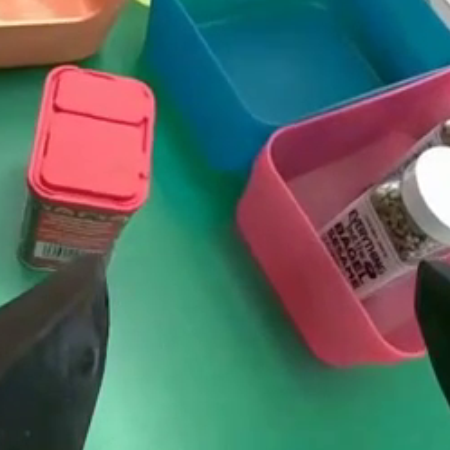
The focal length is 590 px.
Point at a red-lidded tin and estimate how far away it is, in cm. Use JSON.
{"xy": [89, 167], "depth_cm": 23.3}
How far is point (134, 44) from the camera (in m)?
0.383
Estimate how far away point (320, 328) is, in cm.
30.6
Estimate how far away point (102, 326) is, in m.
0.096
